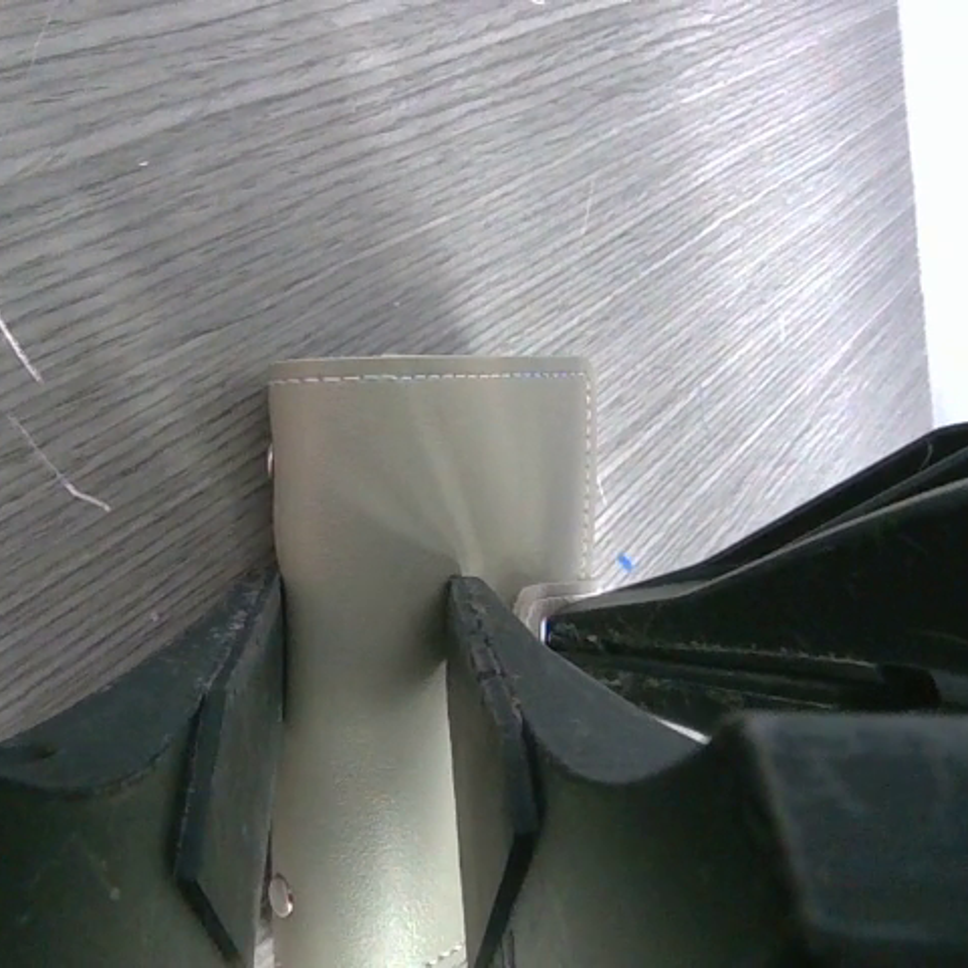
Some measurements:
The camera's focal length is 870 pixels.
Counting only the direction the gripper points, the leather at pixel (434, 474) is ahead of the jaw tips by 0.013 m.
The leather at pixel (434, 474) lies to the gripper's right.
